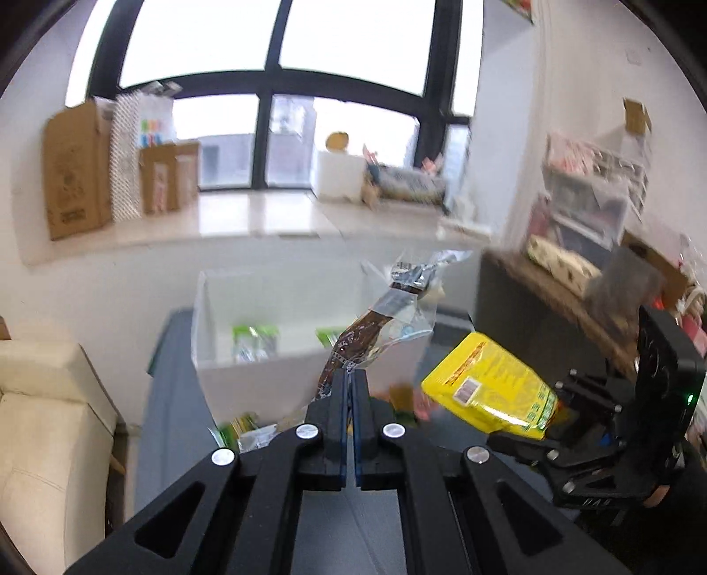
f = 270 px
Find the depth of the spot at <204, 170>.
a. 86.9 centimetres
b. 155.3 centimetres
a
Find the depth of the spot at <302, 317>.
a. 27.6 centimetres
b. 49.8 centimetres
b
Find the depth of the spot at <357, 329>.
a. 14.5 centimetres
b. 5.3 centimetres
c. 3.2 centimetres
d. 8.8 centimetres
a
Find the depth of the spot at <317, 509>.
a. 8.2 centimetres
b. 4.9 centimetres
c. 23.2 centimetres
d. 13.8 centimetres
c
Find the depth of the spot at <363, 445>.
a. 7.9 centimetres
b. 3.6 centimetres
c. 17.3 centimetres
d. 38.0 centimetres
a
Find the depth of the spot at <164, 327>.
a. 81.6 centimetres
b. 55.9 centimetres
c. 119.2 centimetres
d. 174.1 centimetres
b
